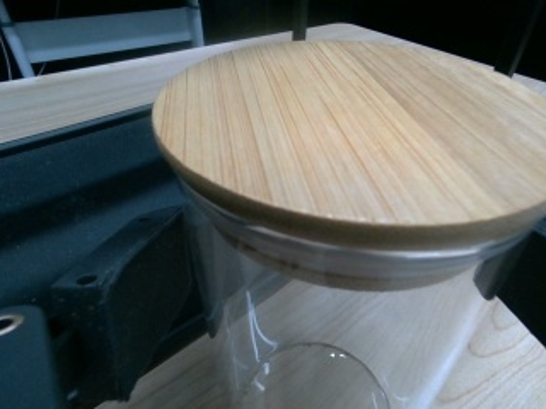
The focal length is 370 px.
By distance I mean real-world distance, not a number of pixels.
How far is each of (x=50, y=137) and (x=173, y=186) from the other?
0.104 meters

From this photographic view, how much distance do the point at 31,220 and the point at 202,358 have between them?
0.126 m

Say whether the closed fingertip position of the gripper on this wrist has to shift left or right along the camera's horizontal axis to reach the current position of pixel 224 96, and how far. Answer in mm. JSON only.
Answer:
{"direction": "left", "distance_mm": 27}

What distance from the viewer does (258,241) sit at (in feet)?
0.133

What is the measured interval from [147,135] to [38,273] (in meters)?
0.131

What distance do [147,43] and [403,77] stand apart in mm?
1842

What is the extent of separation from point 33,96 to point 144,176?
20.7 cm

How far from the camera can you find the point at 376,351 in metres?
0.063

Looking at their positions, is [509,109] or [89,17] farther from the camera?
[89,17]

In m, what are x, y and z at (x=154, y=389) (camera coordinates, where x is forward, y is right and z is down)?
(0.150, -0.047, 0.074)

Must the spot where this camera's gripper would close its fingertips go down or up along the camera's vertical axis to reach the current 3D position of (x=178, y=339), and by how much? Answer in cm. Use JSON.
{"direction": "down", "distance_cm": 4.9}

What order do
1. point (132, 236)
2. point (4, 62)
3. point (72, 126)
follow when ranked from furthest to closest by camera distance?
point (4, 62) → point (72, 126) → point (132, 236)

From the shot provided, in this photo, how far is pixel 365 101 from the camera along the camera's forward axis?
5.9 centimetres

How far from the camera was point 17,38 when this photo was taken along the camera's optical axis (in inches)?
56.45

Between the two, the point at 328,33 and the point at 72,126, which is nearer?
the point at 72,126

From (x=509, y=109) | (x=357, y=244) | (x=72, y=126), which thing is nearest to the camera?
(x=357, y=244)

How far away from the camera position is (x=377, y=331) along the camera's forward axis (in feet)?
0.193

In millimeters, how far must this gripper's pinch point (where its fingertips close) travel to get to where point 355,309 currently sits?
59

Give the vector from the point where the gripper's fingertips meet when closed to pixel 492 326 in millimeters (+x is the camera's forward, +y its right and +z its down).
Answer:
(58, 87, 52)

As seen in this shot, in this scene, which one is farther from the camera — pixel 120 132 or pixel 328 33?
pixel 328 33

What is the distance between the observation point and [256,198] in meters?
0.035

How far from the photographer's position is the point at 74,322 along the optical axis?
0.065 metres

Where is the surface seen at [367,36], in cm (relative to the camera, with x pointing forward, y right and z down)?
(56.0, 14.7, -26.0)

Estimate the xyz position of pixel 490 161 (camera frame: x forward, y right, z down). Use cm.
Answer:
(4.6, 2.9, -0.6)

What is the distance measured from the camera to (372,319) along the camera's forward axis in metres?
0.056

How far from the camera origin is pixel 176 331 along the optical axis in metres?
0.154
